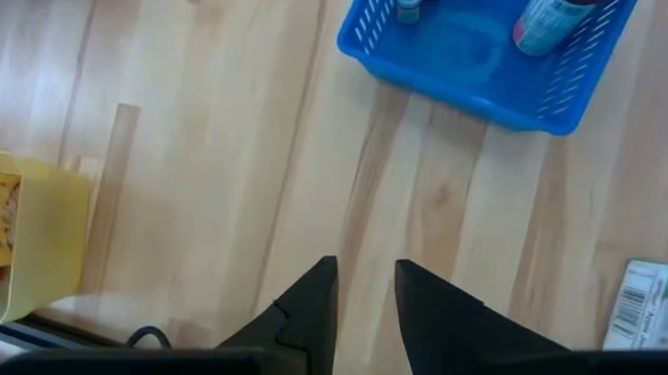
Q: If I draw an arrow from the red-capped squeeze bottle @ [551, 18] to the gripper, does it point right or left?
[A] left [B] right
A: [A]
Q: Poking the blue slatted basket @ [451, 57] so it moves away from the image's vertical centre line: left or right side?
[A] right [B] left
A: [B]
